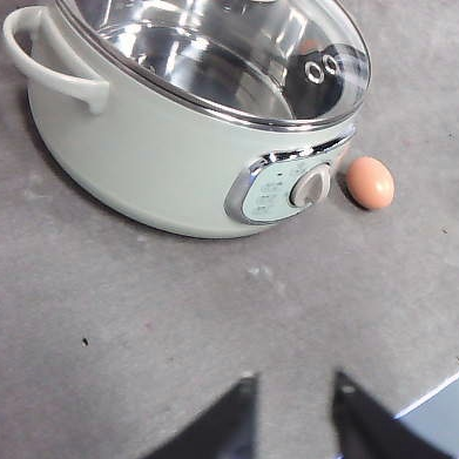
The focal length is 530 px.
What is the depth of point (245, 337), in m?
0.41
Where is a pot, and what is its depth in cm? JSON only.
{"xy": [200, 114], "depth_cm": 31.7}
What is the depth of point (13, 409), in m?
0.31
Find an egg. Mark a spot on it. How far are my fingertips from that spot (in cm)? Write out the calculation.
Where the fingertips would meet: pixel (296, 390), depth: about 13.3 cm
Egg: pixel (370, 179), depth: about 52.9 cm
Ahead = object depth - fingertip depth = 52.9 - 13.3 = 39.6 cm
Right of the fingertips: about 7.4 cm
Down from the fingertips: about -13.0 cm
Distance = sqrt(ahead^2 + right^2 + down^2) = sqrt(39.6^2 + 7.4^2 + (-13.0)^2) = 42.3 cm
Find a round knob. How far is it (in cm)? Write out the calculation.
Location: (312, 188)
Edges: (291, 201), (329, 176)
Apparent size = sqrt((329 - 291)^2 + (201 - 176)^2) = 45 px
Physical size: about 3.4 cm
Depth = focal length * physical size / apparent size = 530 * 3.4 / 45 = 40.0 cm
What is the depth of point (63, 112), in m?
0.35
